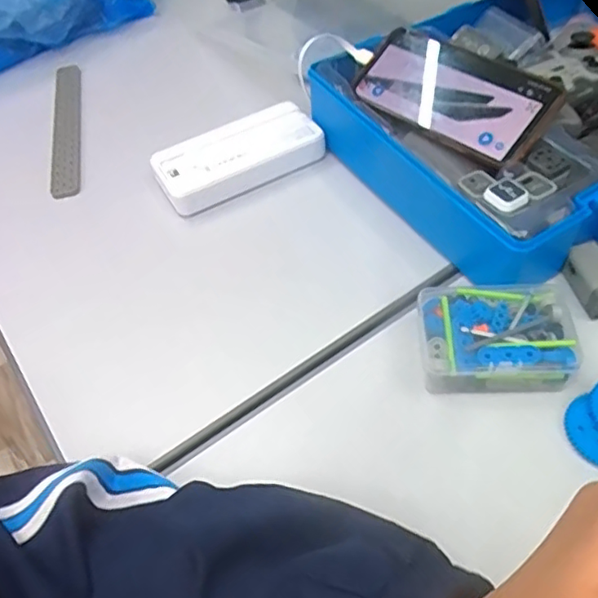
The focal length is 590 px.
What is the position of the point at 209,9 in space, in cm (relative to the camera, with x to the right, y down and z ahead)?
(-10.9, -35.3, 71.7)

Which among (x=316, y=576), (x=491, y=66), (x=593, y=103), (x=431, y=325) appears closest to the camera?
(x=316, y=576)

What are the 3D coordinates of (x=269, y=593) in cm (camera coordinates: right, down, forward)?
(-1.1, 11.5, 23.1)

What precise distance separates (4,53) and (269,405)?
1.815 feet

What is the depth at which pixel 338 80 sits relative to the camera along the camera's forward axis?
49.0cm

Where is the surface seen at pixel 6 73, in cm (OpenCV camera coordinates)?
(-34.1, -26.3, 68.6)

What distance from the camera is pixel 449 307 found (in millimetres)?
387

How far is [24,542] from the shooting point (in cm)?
29.5

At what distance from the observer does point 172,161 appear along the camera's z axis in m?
0.511

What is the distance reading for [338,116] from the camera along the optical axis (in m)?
0.495

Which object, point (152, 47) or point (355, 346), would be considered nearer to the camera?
point (355, 346)

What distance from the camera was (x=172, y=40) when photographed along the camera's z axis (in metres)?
0.686

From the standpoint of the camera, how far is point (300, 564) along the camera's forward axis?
0.238m

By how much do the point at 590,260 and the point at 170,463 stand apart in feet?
1.042

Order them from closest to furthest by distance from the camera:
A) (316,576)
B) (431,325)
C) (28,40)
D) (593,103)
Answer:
(316,576) → (431,325) → (593,103) → (28,40)

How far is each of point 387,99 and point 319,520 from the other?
0.341m

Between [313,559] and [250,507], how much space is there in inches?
2.54

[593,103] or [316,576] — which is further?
[593,103]

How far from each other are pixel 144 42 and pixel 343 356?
0.482 metres

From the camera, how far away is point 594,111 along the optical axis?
0.467 meters

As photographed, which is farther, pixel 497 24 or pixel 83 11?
pixel 83 11

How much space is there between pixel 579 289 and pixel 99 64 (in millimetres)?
559

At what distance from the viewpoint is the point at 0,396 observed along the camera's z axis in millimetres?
1221
